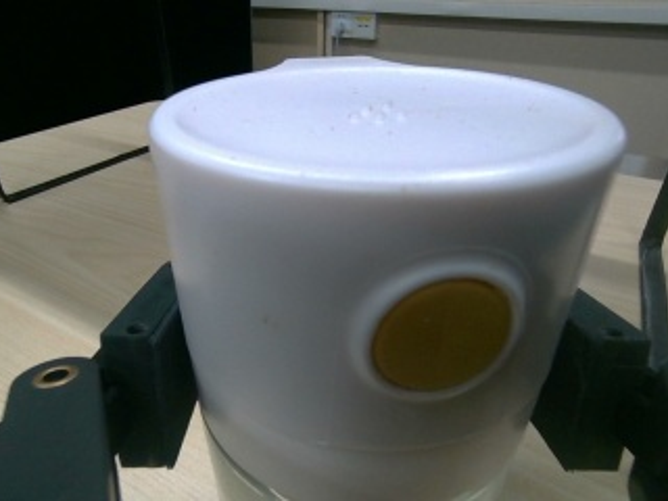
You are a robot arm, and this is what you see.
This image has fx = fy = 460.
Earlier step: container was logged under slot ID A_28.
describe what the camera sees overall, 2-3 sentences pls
A wrist-type view over a light wood-look tabletop, with a rounded white object filling most of the frame. Dark gripper fingers come in from both sides. Behind it there's a black panel-like item at the upper left and a wall with a socket at the top.
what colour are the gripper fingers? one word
Black
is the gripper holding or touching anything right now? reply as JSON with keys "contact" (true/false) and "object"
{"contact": true, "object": "container with a large cap"}
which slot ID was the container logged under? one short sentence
The container was logged under slot ID A_28.
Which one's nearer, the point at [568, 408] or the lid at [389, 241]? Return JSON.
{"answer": "lid at [389, 241]"}
